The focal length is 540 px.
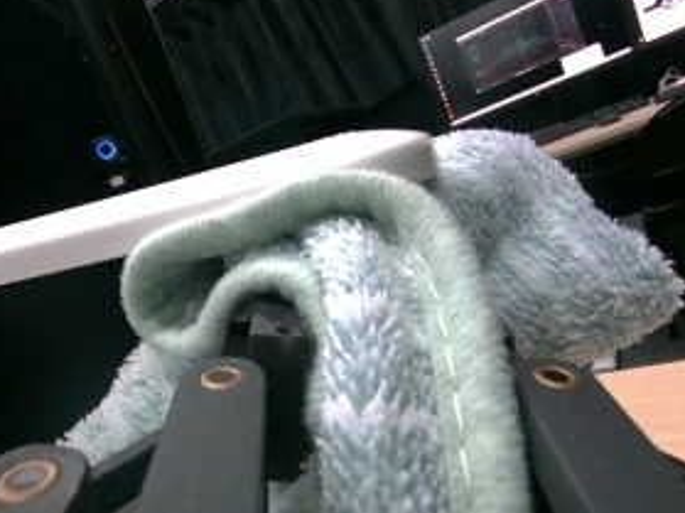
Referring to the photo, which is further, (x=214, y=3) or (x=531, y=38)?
(x=214, y=3)

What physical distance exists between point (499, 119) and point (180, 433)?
2.037 m

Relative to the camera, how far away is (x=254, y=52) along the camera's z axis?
2.486m

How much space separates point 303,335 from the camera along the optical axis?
0.080m

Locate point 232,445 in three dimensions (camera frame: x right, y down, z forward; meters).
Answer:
(-0.013, 0.022, 0.061)

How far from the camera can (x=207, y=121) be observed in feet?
8.855

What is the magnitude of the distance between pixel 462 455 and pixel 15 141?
160.8 cm

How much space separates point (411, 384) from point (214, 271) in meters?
0.040

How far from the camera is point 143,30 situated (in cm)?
165.8

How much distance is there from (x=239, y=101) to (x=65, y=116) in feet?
3.815

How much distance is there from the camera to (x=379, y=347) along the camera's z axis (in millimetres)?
75

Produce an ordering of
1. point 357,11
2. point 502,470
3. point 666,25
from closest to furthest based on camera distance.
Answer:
point 502,470 < point 666,25 < point 357,11

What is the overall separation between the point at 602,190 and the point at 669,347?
534 millimetres

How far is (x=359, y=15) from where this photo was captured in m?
2.235

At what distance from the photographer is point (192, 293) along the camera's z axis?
9.4cm

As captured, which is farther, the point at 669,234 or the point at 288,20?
the point at 288,20

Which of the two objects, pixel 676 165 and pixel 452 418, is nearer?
pixel 452 418

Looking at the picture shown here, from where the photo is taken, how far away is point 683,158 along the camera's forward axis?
1317mm

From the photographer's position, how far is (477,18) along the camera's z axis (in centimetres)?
183.7

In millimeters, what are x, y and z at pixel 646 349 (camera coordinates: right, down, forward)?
(949, 292, 1725)

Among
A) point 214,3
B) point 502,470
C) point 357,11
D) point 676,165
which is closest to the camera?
point 502,470

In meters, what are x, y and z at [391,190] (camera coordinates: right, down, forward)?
(0.007, -0.010, 0.084)
